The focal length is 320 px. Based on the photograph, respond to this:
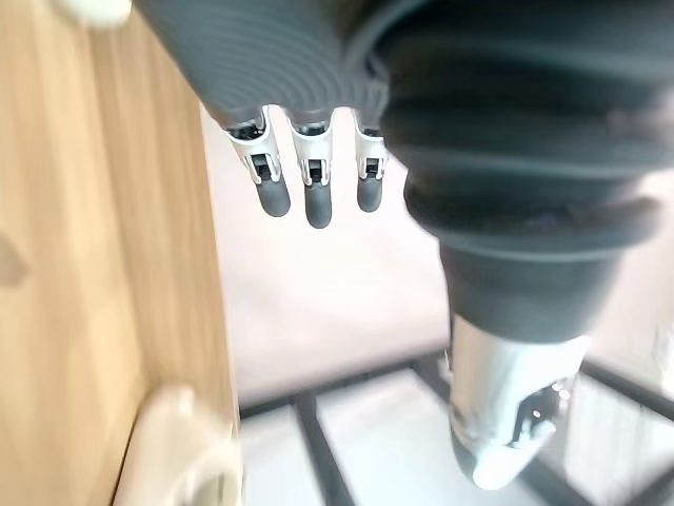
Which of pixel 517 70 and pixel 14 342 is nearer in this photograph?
pixel 517 70

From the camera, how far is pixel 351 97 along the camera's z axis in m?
0.07

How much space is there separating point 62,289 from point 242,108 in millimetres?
144

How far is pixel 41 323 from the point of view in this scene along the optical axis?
13.3 cm

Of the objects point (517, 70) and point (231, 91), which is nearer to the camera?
point (517, 70)

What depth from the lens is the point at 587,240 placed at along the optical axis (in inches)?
1.69

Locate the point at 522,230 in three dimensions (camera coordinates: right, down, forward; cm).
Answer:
(2.6, -0.5, 4.7)

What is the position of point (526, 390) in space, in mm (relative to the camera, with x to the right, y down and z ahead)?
(35, 24, 60)

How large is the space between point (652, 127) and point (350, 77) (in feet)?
0.17

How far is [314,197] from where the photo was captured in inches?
6.26

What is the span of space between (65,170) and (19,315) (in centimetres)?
9.2

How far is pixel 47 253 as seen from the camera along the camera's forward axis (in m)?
0.14

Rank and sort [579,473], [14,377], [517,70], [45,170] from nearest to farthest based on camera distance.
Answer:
[517,70] → [14,377] → [45,170] → [579,473]

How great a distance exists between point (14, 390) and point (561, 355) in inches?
6.53

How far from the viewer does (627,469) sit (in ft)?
1.03

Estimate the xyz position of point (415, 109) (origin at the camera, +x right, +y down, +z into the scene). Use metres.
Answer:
(0.011, -0.024, 0.050)

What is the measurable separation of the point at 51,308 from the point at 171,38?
13.9 cm

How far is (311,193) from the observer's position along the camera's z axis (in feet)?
0.52

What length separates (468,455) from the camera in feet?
0.23

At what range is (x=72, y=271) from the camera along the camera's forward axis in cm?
16.8

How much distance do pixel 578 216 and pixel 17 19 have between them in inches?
8.37

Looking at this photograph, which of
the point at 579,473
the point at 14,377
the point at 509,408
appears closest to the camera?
the point at 509,408
